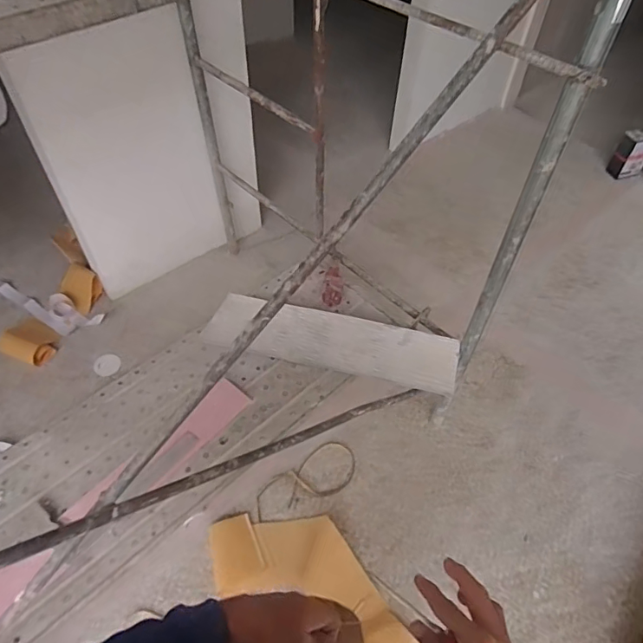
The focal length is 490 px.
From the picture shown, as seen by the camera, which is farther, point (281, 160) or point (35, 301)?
point (281, 160)

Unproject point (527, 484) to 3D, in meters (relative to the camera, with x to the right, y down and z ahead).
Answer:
(0.708, 0.562, 1.698)

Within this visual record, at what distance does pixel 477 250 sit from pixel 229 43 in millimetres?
1365

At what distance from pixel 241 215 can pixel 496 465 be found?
1.511m

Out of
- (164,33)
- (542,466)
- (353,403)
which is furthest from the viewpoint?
(542,466)

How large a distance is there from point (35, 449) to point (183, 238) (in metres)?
1.229

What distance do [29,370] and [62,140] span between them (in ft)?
2.872

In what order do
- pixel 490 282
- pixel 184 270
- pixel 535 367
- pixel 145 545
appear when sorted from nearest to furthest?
pixel 145 545, pixel 490 282, pixel 535 367, pixel 184 270

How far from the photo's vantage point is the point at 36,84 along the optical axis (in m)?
1.464

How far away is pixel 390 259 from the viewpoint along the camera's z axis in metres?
2.472

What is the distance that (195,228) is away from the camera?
2196mm

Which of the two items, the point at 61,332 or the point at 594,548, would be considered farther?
the point at 61,332

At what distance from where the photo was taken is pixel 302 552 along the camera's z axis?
1526 mm

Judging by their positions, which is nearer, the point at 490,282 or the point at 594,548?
the point at 490,282

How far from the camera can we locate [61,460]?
1.176 meters

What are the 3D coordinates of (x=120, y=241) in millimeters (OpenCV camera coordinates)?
(-849, -339, 2088)

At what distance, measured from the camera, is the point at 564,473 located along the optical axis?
5.587 ft

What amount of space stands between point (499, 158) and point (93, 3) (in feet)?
6.239

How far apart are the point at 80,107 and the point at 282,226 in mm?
1044

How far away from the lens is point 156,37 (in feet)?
5.060

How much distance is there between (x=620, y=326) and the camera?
83.99 inches

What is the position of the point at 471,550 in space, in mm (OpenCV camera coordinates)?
(477, 727, 1564)

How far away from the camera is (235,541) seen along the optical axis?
1.560 meters
